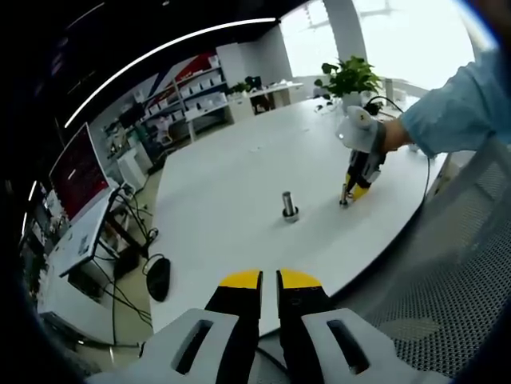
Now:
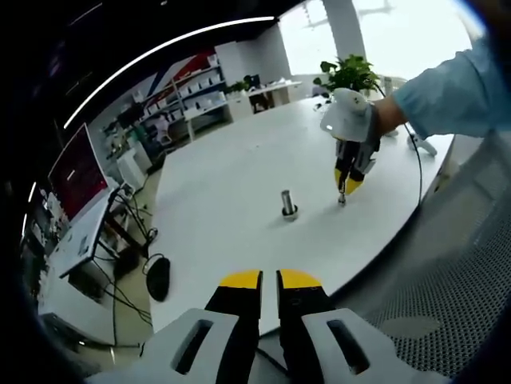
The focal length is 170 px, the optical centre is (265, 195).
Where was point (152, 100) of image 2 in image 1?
[153, 100]
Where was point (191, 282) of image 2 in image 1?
[191, 283]
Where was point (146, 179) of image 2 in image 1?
[147, 179]
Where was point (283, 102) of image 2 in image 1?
[284, 103]
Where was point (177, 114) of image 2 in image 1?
[178, 115]
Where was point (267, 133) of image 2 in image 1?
[268, 134]
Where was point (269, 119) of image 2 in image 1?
[270, 121]
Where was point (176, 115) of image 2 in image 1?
[176, 116]
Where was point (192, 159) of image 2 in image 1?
[193, 160]
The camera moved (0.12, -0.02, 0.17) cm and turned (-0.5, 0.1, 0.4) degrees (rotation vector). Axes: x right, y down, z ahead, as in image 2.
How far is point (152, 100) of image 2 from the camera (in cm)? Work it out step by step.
Match in image 1: (153, 100)
Lens distortion: too large to triangulate
Estimated depth ≈ 380.8 cm
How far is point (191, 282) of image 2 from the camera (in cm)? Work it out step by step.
Match in image 1: (191, 283)
Lens distortion: too large to triangulate
Estimated depth ≈ 30.3 cm
